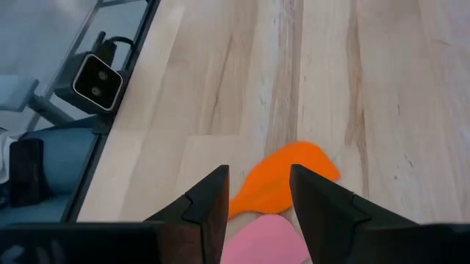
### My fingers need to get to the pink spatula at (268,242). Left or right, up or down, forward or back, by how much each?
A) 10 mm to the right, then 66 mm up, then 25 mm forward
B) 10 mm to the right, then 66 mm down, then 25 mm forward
B

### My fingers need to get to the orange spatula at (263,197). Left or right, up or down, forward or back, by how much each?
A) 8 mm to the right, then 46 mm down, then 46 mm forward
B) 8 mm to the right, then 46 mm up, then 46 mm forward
A

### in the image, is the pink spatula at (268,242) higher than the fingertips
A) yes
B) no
B

